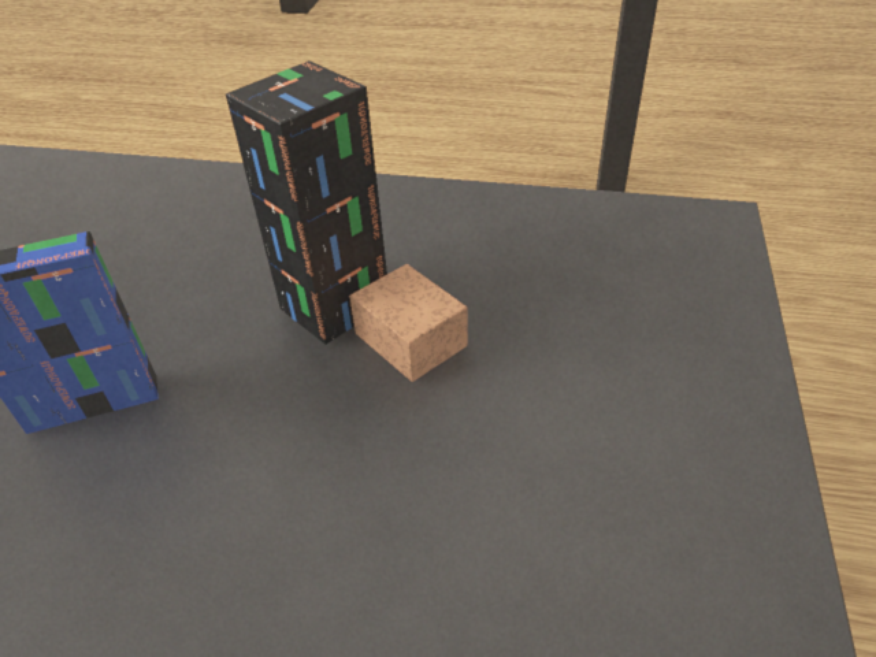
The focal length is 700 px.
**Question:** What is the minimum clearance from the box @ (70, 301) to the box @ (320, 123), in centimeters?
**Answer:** 10.5

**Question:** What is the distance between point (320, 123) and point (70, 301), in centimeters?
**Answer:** 18.4

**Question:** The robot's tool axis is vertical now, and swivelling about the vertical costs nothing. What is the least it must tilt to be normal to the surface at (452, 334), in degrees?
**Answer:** 90

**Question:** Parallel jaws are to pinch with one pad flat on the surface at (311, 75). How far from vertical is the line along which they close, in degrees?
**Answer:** 0

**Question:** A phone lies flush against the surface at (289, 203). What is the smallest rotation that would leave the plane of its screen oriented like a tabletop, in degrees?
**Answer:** 89

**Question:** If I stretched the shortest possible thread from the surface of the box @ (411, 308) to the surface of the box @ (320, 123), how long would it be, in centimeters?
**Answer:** 0.7

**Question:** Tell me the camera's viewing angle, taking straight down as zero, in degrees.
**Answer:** 46

